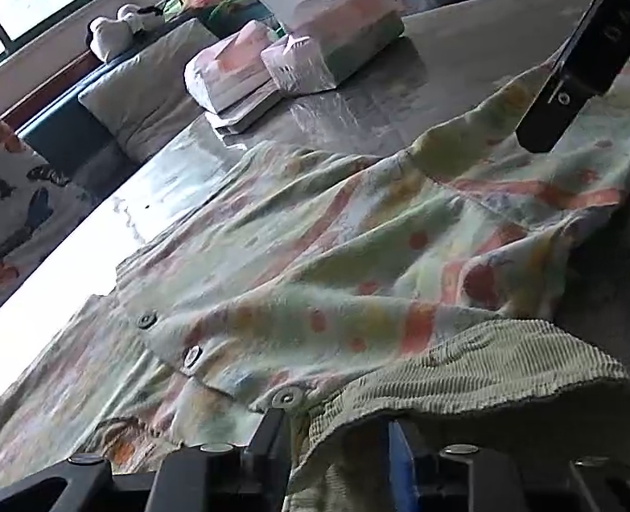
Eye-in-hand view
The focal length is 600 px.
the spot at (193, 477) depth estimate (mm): 95
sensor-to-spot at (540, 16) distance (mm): 458
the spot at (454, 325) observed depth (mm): 211
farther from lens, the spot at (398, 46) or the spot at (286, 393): spot at (398, 46)
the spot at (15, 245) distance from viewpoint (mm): 1707
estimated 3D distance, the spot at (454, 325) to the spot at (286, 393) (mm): 70
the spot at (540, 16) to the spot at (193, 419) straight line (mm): 423
